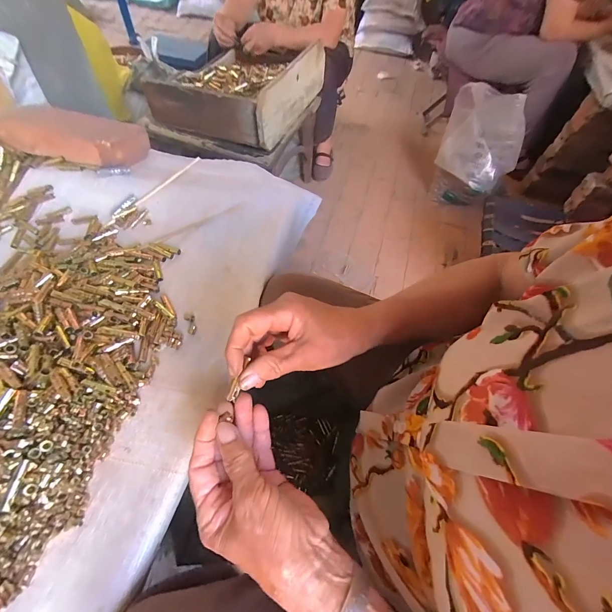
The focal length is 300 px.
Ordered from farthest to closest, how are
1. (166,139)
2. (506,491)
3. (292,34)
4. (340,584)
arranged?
(292,34) > (166,139) > (340,584) > (506,491)

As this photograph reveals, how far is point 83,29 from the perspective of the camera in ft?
3.050

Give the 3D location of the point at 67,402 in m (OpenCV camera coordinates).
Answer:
(-0.252, 0.102, 0.320)

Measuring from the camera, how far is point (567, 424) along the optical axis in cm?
15.9

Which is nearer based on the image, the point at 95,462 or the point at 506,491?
the point at 506,491

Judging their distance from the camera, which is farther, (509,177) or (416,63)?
(416,63)

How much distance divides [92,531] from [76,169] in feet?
1.843

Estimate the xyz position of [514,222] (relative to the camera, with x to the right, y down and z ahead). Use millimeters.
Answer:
(687, -275, 997)

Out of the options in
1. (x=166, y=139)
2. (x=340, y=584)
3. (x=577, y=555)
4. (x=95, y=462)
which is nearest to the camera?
(x=577, y=555)

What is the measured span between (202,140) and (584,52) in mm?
1664

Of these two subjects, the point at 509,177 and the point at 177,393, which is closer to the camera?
the point at 177,393

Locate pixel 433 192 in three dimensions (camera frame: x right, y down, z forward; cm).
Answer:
(60.2, -53.8, 143.5)

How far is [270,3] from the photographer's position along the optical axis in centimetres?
114.1

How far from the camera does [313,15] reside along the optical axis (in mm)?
1088

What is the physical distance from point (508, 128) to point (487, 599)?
142.9cm

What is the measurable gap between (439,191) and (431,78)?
126.6cm

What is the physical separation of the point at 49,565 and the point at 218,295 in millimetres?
306

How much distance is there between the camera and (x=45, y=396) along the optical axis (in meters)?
0.317

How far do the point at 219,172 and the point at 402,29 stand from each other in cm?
245.3

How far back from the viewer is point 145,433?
12.78 inches

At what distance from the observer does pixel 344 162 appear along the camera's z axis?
1.449 m

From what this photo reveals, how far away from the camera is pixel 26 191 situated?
0.518 m

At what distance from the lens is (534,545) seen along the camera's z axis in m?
0.149
